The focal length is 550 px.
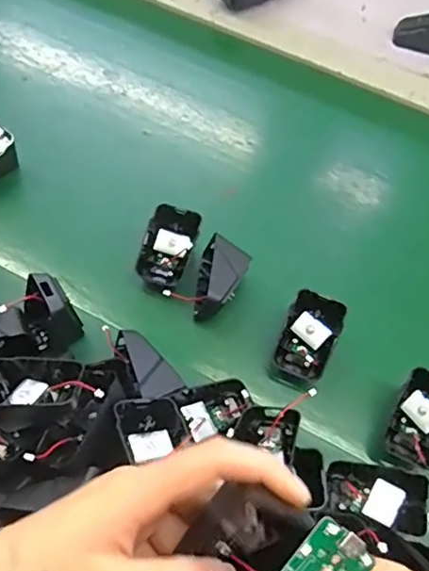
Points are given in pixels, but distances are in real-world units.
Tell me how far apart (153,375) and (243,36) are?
482 millimetres

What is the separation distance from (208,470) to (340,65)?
0.589 metres

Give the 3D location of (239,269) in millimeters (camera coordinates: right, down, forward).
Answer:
(21, -14, 467)

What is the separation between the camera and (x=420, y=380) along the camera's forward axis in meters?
0.423

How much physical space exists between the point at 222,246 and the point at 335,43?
1.265 feet

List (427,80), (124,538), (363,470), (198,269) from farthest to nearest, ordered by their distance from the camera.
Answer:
1. (427,80)
2. (198,269)
3. (363,470)
4. (124,538)

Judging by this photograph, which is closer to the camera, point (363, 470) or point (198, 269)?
point (363, 470)

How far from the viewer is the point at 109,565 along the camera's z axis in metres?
0.219

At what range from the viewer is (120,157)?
590 millimetres

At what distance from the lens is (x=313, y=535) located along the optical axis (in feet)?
0.719

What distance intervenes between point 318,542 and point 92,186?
1.501 feet

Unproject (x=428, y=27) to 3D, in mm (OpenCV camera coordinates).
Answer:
(257, -309, 683)

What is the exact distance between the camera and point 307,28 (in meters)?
0.713

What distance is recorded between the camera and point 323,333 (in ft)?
1.491

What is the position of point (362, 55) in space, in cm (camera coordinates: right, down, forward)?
(18.2, -28.3, 69.7)

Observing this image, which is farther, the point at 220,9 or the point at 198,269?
the point at 220,9

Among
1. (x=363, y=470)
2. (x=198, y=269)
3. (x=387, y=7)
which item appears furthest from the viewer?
(x=387, y=7)

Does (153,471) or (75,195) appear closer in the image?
(153,471)

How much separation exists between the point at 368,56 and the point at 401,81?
5.7 centimetres

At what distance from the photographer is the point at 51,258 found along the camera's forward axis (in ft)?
1.889

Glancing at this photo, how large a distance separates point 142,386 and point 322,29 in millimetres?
547

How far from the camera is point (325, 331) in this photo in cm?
45.5

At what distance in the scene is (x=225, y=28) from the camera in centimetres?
69.1
